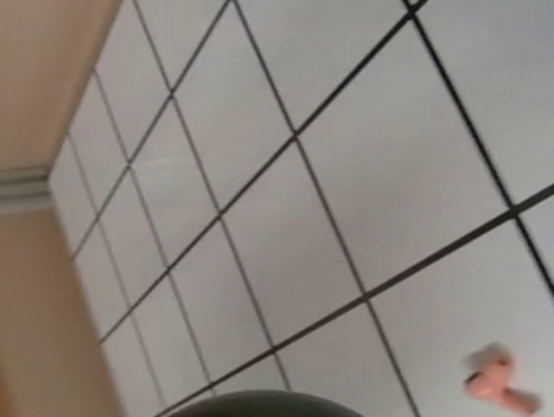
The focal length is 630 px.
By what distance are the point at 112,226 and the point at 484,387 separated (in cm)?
41.0

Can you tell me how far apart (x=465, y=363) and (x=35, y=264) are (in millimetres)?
585

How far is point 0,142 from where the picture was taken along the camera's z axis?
69.2cm

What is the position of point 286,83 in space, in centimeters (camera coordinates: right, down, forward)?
(0.5, -6.9, 36.6)

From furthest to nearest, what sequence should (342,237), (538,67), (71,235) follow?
1. (71,235)
2. (342,237)
3. (538,67)

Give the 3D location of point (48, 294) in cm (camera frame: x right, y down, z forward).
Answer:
(-27.0, 10.2, 72.8)

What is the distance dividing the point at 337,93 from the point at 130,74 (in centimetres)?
24.0

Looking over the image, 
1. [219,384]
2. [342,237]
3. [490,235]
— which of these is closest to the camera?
[490,235]

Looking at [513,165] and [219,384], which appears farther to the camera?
[219,384]

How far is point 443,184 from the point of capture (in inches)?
11.38

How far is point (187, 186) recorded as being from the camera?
47.0cm

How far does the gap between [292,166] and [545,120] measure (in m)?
0.154

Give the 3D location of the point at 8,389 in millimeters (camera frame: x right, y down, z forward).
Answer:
(-293, 196, 658)

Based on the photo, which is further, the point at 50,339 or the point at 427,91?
the point at 50,339

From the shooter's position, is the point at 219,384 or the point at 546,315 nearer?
the point at 546,315

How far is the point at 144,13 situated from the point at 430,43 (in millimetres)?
269

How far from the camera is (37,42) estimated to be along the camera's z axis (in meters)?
0.571

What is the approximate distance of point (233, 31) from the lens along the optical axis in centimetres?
39.9

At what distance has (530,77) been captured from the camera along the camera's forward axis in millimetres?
252

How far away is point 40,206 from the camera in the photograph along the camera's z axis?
0.774 meters

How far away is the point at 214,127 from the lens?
16.93 inches

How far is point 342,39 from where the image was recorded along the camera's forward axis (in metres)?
0.328

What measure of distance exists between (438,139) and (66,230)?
0.515 meters
